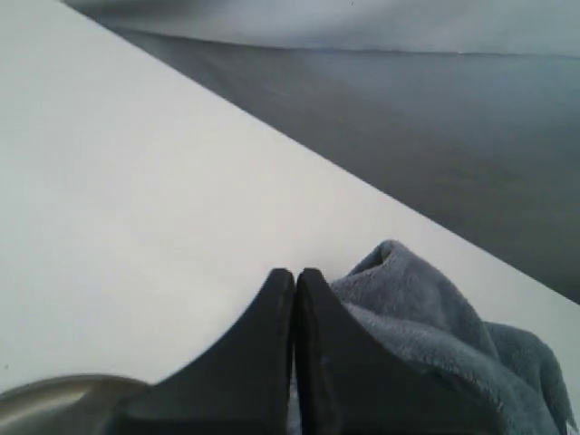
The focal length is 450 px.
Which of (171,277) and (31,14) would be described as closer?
(171,277)

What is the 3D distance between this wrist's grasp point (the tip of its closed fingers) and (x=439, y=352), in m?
0.219

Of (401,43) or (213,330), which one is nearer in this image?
(213,330)

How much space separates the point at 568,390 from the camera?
17.16 inches

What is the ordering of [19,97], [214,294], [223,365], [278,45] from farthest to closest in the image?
[278,45]
[19,97]
[214,294]
[223,365]

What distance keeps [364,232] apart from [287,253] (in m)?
0.099

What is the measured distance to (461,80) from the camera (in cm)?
71.2

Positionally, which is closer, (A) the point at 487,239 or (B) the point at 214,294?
(B) the point at 214,294

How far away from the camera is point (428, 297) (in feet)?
1.154

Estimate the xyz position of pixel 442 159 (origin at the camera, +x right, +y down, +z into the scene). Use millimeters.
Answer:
(278, -72, 815)

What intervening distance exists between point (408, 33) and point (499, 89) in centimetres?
16.5

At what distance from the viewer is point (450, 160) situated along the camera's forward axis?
0.809 m

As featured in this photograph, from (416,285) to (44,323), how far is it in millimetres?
306

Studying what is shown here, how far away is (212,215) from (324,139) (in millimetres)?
484

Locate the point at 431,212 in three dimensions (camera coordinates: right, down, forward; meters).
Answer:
(0.285, 0.027, 0.897)

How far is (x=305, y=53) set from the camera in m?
0.821

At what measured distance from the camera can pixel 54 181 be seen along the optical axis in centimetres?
47.3

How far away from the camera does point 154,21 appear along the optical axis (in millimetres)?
964

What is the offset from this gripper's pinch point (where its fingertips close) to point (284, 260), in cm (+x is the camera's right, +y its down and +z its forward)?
(-0.7, 3.1, 34.7)

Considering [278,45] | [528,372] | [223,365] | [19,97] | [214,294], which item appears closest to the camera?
[223,365]

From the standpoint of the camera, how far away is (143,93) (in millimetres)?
594

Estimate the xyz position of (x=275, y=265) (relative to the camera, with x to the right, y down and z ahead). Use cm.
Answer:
(-1.4, 7.0, 46.1)

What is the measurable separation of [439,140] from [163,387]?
79.7cm

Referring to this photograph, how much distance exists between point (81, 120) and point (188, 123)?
12.4cm

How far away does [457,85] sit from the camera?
0.721 meters

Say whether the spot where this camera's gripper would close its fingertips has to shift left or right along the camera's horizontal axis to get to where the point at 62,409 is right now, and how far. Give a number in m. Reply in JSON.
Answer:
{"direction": "left", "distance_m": 0.170}

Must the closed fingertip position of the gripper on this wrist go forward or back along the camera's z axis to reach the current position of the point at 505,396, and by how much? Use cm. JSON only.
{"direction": "forward", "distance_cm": 18.0}
